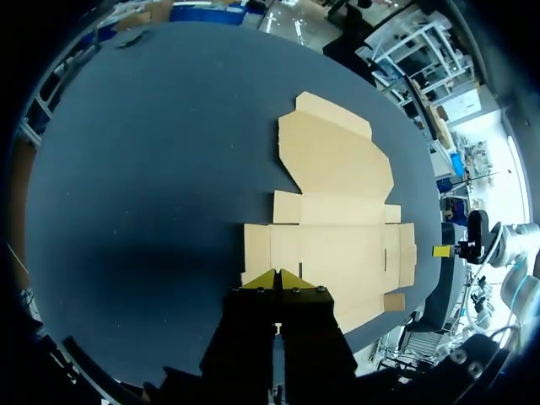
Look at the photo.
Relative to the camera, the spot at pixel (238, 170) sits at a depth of 20.0 cm.
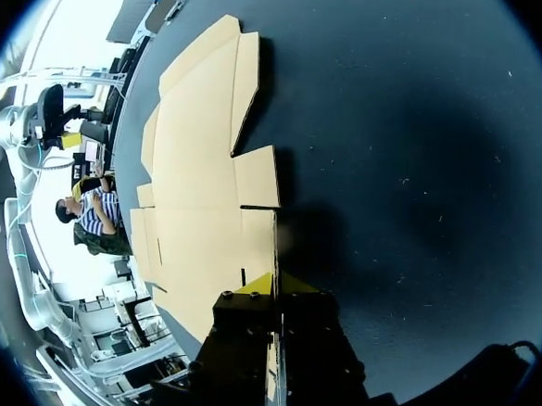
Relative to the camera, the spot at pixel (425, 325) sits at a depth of 6.9 cm.
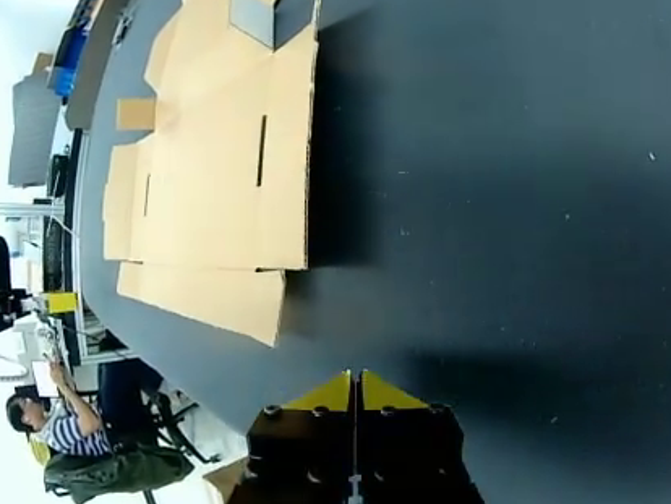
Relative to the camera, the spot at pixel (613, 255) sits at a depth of 8.5 cm.
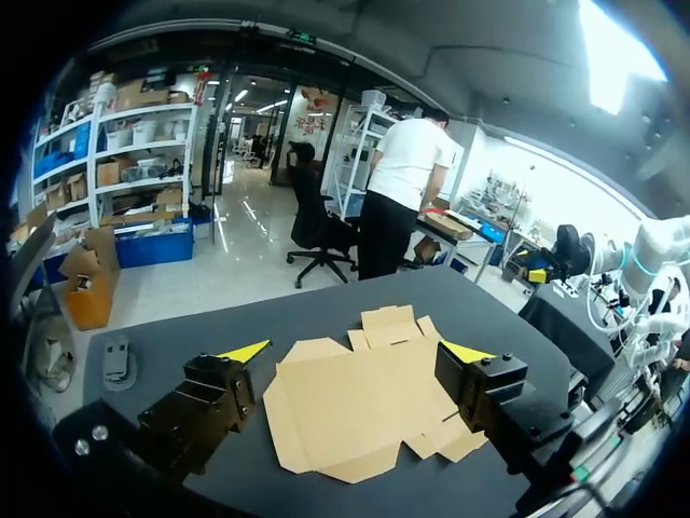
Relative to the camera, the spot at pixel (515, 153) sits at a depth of 338.7 cm.
